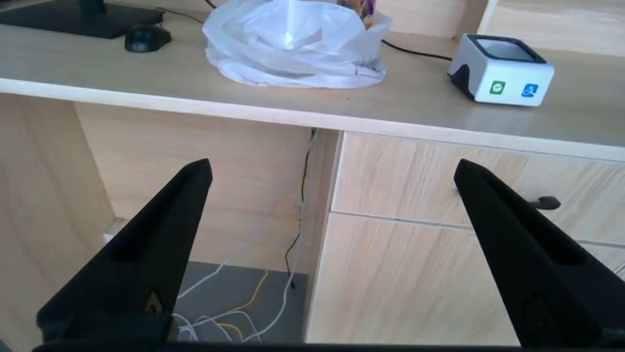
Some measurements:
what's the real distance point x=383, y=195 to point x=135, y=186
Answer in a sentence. That's roughly 978 mm.
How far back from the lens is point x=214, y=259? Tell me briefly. Maybe 1315 mm.
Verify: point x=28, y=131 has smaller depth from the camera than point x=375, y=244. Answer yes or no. No.
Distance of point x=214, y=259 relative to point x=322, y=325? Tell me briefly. Looks like 790 mm.
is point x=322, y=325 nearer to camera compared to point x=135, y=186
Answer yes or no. Yes.
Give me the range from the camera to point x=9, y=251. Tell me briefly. Around 812 mm.
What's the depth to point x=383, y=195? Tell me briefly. About 437 mm from the camera.
